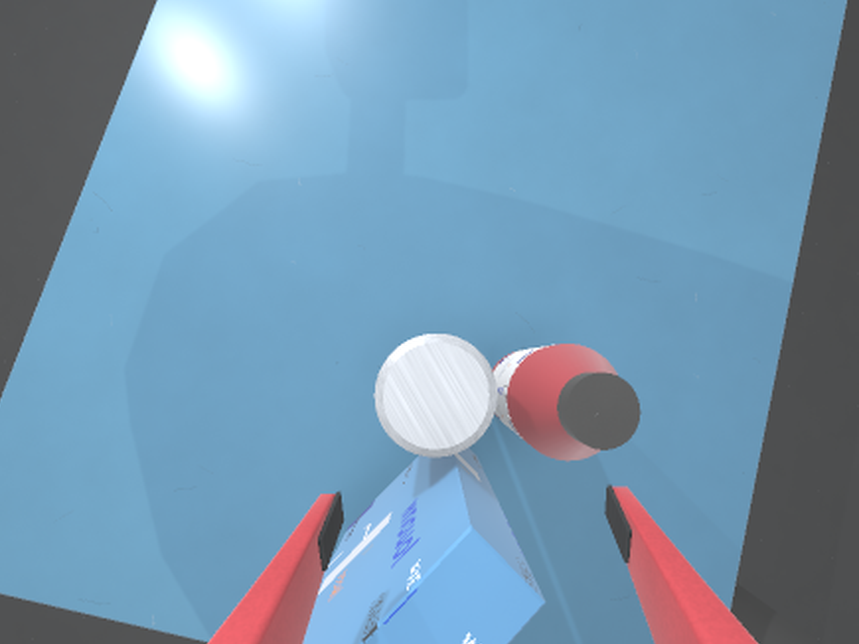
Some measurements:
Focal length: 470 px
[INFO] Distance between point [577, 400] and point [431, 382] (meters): 0.06 meters
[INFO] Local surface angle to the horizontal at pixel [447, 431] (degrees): 0 degrees
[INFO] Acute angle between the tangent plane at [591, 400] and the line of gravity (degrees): 90 degrees
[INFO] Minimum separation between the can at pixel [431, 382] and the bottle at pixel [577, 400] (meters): 0.01 meters
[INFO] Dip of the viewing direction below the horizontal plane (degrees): 85 degrees
